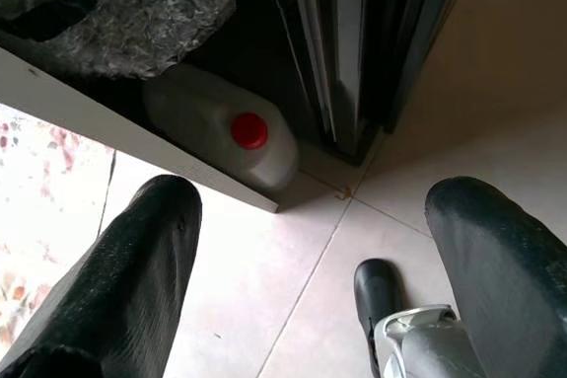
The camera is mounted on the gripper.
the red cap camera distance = 0.474 m.
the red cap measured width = 0.043 m.
